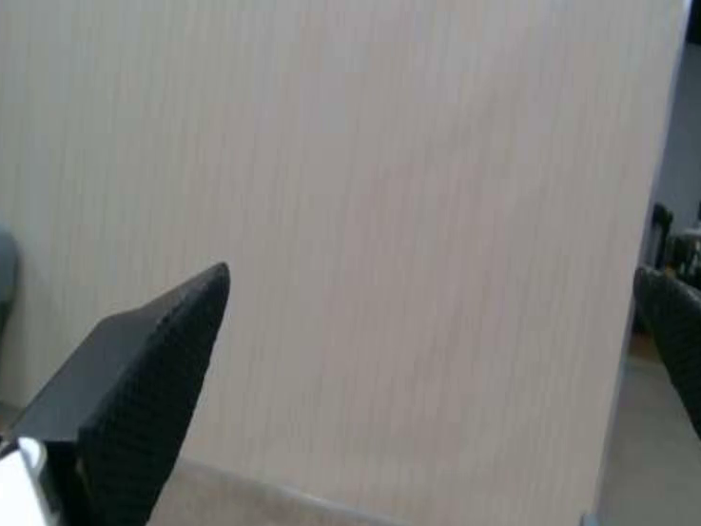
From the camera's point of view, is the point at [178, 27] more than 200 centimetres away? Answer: no
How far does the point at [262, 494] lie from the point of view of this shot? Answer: 95.0 centimetres
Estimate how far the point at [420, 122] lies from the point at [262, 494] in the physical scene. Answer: 63.0 centimetres
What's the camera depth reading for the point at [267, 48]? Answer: 89.5 centimetres
